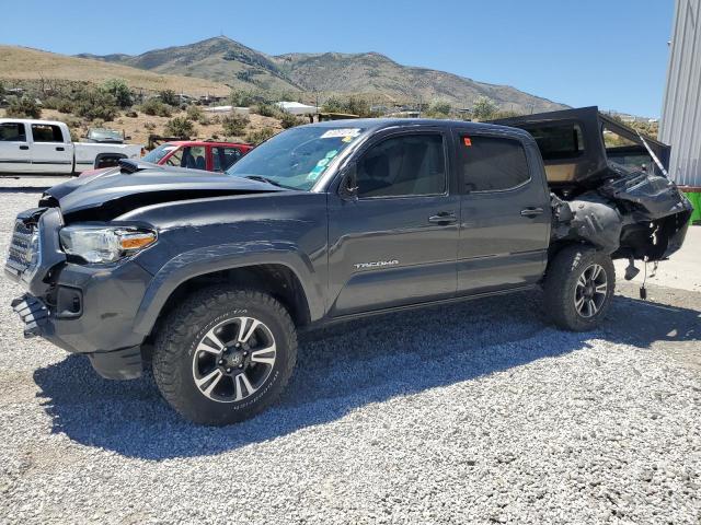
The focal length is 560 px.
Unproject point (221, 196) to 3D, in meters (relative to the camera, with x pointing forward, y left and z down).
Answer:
(3.35, 0.76, -0.39)

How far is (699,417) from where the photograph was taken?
362cm

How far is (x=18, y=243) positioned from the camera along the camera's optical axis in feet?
12.3

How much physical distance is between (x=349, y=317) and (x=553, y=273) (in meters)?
2.30

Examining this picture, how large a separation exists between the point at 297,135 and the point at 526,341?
8.71 feet

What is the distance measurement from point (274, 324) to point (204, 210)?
0.79 metres

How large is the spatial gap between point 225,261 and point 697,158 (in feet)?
44.3

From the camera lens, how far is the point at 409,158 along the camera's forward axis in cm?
413

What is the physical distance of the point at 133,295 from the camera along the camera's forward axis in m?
2.97

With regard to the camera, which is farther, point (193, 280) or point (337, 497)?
point (193, 280)

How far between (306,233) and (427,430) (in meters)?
1.39

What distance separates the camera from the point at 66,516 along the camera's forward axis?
2492 mm

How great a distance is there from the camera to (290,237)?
3.42 m

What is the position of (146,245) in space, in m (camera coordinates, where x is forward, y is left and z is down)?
(3.01, 1.09, -0.09)

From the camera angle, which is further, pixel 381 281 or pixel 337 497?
pixel 381 281

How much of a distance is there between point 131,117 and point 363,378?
37.0 meters

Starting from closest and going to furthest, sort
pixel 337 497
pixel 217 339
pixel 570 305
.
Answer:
pixel 337 497
pixel 217 339
pixel 570 305

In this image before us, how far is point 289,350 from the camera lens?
3.50 m

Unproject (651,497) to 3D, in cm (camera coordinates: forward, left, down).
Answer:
(274, -146, 114)

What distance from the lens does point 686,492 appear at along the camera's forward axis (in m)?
2.78

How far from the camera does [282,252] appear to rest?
3357mm

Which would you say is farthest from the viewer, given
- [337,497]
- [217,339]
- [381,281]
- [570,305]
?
[570,305]

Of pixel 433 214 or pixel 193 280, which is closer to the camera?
pixel 193 280
